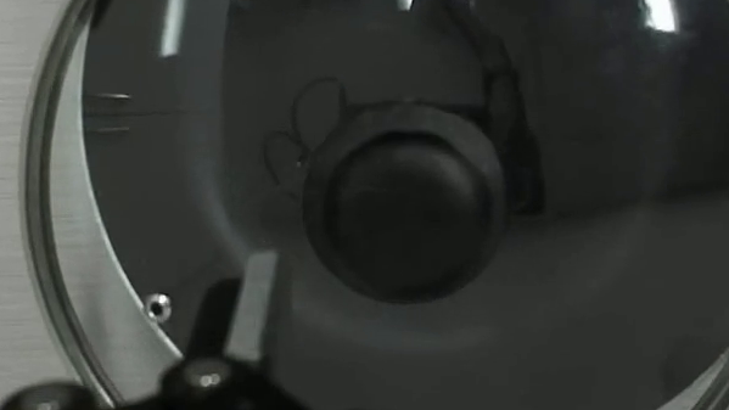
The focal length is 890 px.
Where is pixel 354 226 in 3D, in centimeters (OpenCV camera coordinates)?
(-0.3, 0.6, 24.3)

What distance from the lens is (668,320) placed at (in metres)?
0.285

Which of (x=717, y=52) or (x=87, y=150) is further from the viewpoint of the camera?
(x=87, y=150)

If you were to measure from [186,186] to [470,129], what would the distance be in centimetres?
10.0

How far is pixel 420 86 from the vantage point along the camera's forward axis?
275mm

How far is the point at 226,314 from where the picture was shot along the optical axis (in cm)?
13.7

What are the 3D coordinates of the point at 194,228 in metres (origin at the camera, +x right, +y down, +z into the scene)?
(-0.056, 0.008, 0.294)

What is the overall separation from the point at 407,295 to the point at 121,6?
130mm

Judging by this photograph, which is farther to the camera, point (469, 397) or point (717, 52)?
point (469, 397)

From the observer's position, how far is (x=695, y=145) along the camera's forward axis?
0.277 meters

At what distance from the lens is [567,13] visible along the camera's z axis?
270mm

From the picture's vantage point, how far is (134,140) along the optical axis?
29.2cm

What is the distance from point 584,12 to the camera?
0.885ft

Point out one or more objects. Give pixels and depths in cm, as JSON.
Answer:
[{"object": "lid", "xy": [558, 34], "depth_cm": 27.2}, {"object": "knob", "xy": [405, 207], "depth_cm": 24.0}]

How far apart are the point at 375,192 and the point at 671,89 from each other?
0.337 feet

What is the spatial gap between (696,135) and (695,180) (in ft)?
0.047

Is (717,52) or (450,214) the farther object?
(717,52)

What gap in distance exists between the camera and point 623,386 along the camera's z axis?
287mm
